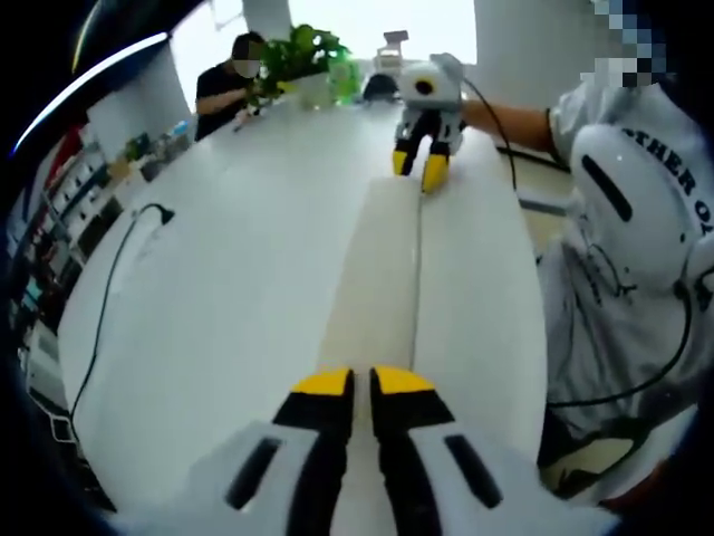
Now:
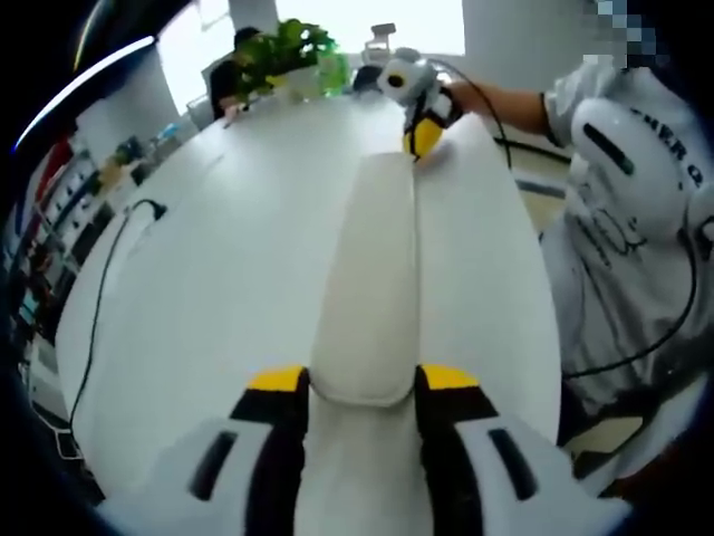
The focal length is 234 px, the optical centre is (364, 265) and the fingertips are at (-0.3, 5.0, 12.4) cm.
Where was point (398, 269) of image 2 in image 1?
[400, 291]
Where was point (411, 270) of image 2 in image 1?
[411, 291]
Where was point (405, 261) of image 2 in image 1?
[407, 283]
